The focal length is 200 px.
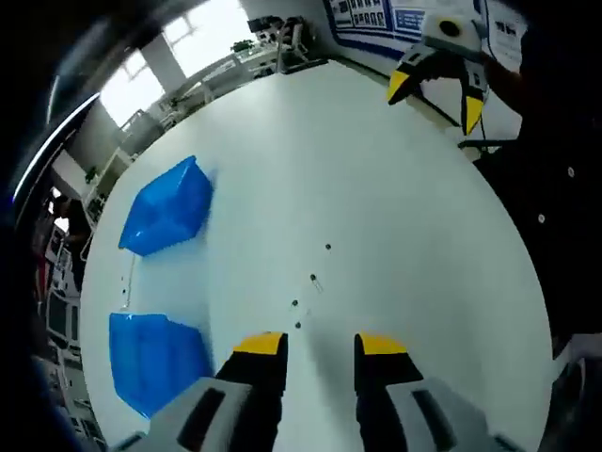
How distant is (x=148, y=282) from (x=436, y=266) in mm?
374

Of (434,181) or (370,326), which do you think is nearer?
(370,326)

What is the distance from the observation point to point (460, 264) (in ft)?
0.479

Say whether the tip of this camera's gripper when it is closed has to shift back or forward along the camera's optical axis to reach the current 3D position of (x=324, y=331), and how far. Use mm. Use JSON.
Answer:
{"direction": "forward", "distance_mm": 27}

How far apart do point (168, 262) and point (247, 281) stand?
0.482ft

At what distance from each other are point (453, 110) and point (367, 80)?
5.150ft

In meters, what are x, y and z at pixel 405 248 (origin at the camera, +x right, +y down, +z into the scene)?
(0.081, 0.003, 0.165)

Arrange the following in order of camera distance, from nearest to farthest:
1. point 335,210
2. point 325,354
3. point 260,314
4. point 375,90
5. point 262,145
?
point 325,354 → point 260,314 → point 335,210 → point 262,145 → point 375,90

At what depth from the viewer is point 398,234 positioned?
0.172 metres

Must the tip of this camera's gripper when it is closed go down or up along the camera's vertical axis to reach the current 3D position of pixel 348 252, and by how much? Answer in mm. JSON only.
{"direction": "up", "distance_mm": 43}

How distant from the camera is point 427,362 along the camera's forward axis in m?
0.121

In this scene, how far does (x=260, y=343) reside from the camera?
9.5cm

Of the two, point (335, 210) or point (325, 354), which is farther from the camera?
point (335, 210)

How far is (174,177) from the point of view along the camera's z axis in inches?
9.78

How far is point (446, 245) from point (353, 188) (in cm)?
11.3

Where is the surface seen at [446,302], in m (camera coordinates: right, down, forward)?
(0.111, 0.049, 0.137)

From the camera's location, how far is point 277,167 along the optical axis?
247mm

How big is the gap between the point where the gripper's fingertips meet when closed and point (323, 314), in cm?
3.5

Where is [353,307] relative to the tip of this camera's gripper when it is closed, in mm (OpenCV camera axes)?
(34, 1, 30)

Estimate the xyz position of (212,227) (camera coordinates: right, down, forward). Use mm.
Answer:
(-132, -22, 228)

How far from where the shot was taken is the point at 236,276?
0.190 metres

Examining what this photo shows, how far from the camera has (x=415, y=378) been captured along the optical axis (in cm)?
6.2

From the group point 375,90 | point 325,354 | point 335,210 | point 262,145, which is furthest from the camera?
point 375,90

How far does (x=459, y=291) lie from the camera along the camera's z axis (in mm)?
137

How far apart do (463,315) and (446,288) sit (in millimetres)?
31

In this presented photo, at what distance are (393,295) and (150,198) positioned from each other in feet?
1.340

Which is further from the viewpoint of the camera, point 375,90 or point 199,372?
point 375,90
